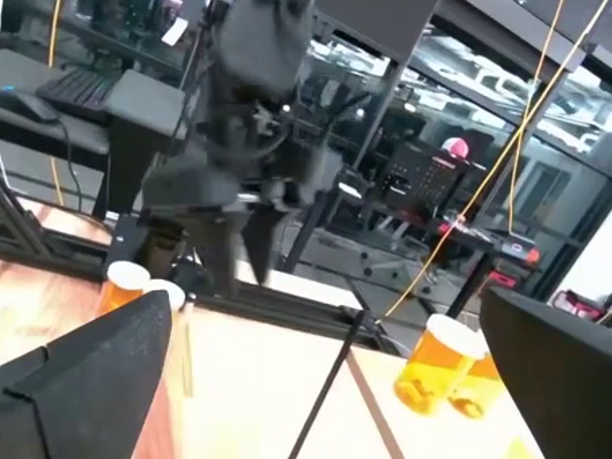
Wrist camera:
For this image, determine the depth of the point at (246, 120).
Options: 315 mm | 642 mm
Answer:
315 mm
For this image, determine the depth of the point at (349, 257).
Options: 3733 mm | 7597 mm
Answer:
3733 mm
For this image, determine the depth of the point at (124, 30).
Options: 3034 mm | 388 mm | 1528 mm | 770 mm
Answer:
3034 mm
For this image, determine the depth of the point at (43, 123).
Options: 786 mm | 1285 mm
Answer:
786 mm
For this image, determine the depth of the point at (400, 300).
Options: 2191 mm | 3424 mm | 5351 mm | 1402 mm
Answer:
3424 mm
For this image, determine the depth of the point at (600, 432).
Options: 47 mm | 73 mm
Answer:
73 mm
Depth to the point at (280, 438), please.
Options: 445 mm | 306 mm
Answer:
445 mm
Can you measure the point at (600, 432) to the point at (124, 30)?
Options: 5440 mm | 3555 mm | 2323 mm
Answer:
3555 mm
